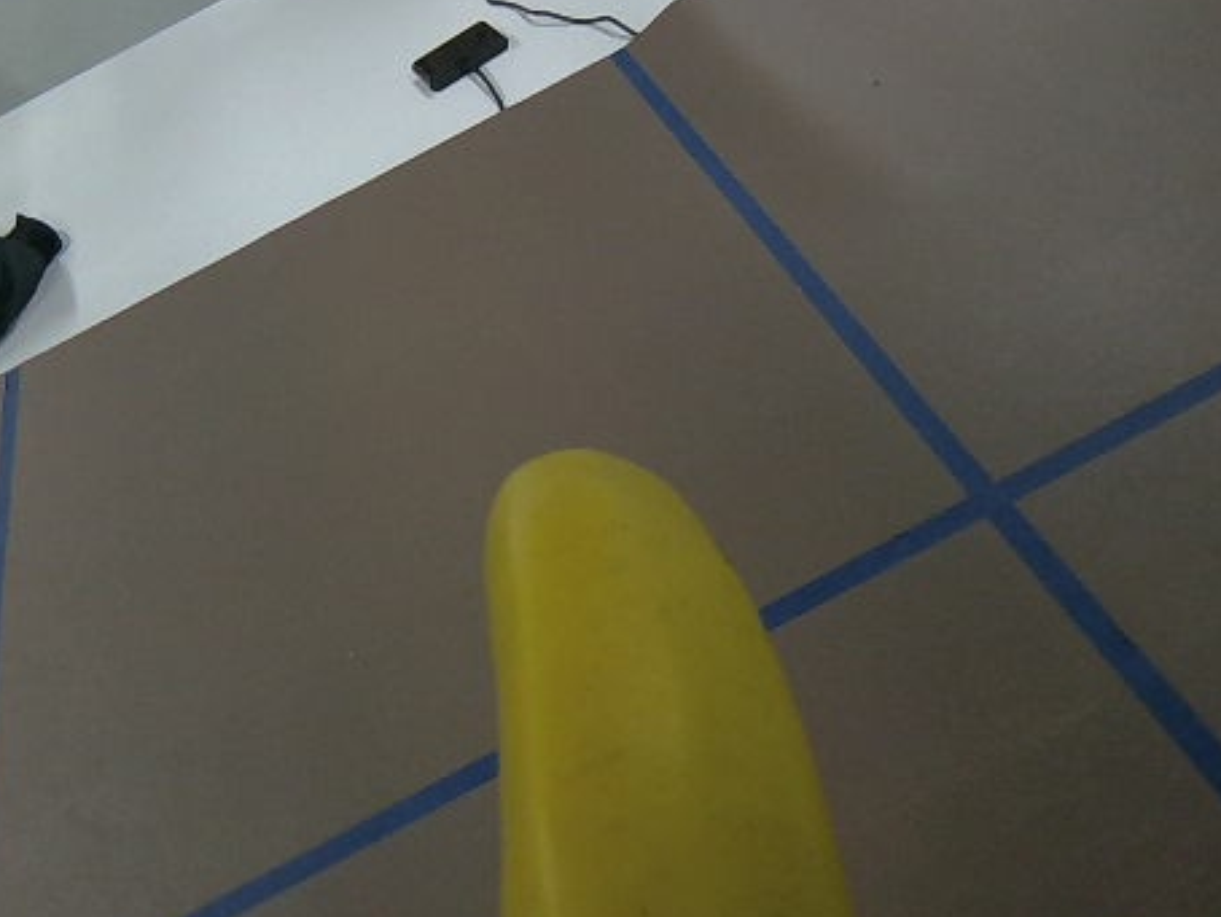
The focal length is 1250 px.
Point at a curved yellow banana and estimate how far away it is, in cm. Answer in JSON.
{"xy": [673, 864], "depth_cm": 12.8}
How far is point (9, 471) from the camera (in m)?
0.742
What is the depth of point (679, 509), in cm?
18.2
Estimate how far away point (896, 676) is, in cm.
39.9
